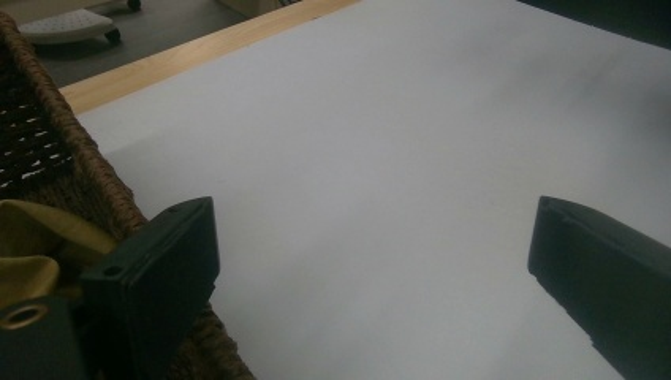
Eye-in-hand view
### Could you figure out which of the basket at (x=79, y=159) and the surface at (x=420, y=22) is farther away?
The surface at (x=420, y=22).

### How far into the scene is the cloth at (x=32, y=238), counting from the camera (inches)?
7.0 inches.

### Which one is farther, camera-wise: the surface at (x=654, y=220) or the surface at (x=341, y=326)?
The surface at (x=654, y=220).

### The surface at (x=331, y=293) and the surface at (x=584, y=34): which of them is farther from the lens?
The surface at (x=584, y=34).

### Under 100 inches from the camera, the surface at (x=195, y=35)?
Yes.

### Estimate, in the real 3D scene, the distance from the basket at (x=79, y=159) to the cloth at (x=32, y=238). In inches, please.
2.8 inches.

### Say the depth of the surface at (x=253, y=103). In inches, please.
13.7 inches.

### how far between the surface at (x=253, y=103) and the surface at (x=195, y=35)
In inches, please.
59.7 inches.

